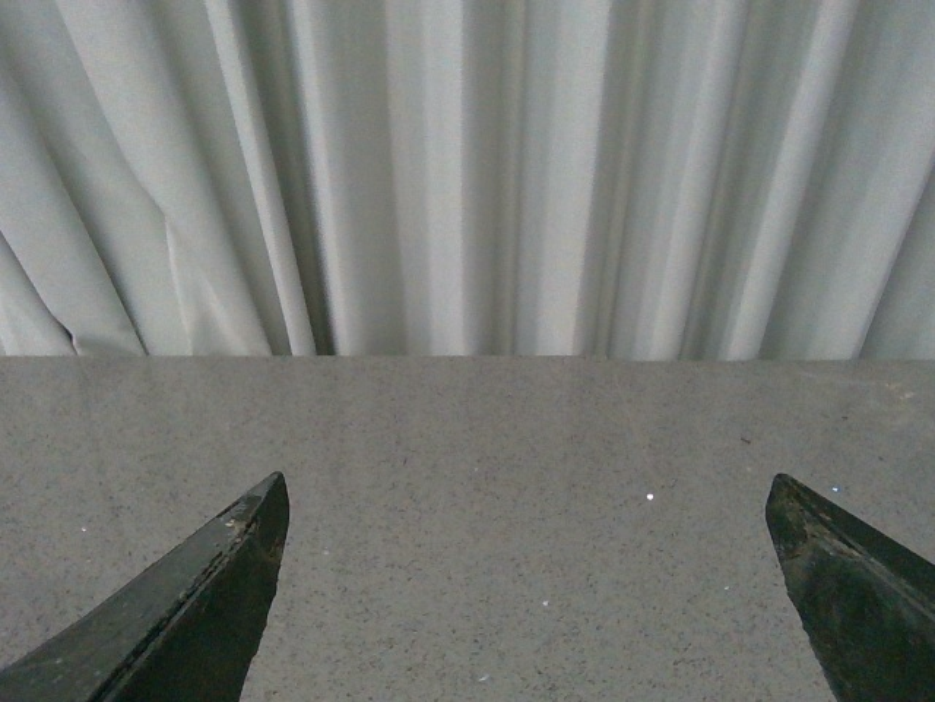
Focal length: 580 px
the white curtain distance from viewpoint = 25.1 in
